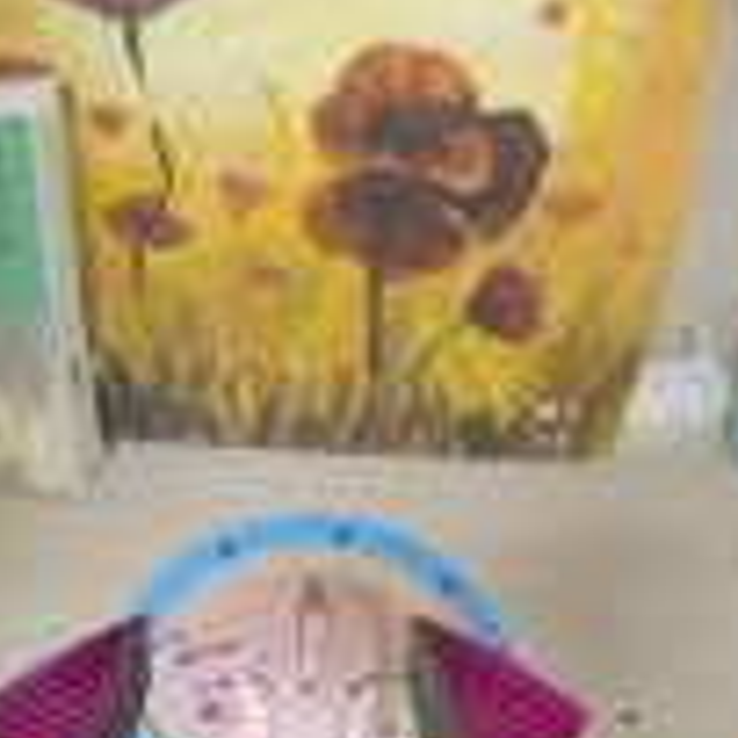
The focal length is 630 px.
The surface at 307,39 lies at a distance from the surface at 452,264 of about 14 cm.
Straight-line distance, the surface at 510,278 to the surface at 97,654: 28 cm.
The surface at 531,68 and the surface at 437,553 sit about 27 cm from each other.
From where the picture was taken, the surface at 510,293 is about 34 cm away.
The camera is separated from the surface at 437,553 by 36 cm.
